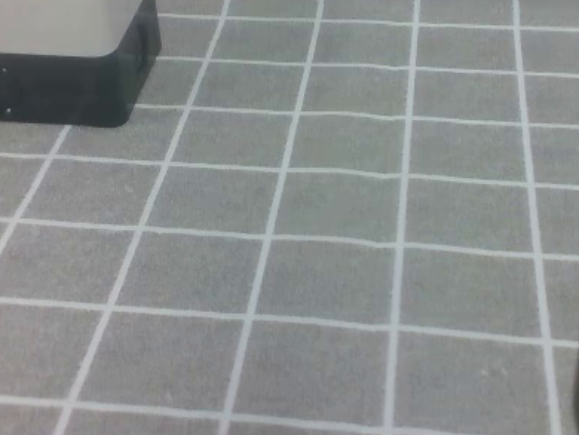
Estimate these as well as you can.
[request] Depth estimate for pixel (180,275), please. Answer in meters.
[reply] 0.311
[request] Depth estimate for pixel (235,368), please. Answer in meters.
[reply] 0.281
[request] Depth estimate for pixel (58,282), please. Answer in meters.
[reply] 0.312
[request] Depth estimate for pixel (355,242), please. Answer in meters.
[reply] 0.319
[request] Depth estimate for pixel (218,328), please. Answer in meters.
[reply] 0.293
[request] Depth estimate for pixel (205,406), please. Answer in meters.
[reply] 0.271
